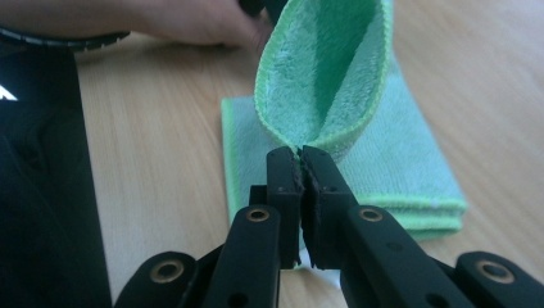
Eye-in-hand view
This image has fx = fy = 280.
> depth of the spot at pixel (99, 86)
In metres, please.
Estimated at 0.244 meters.
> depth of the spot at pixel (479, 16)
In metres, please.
Estimated at 0.267 meters.
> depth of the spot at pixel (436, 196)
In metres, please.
Estimated at 0.160 meters.
